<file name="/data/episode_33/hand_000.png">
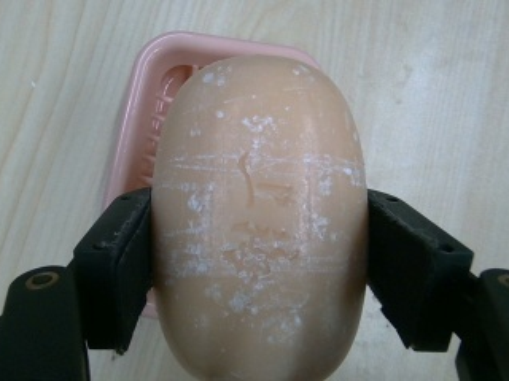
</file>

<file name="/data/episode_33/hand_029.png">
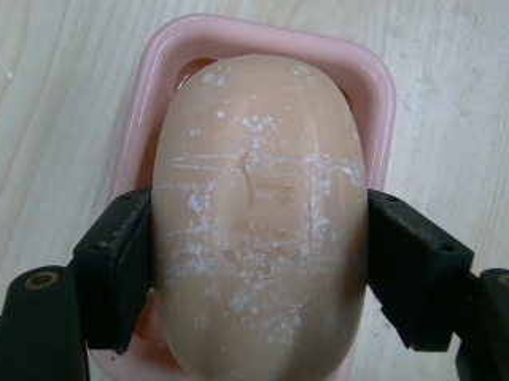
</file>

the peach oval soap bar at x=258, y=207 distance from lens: 7 cm.
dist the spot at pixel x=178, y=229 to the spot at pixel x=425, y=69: 13 cm.
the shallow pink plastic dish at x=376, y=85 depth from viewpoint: 12 cm.
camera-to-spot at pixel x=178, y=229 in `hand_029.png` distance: 8 cm.
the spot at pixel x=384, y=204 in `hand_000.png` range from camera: 9 cm.
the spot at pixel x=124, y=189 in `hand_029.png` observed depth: 11 cm.
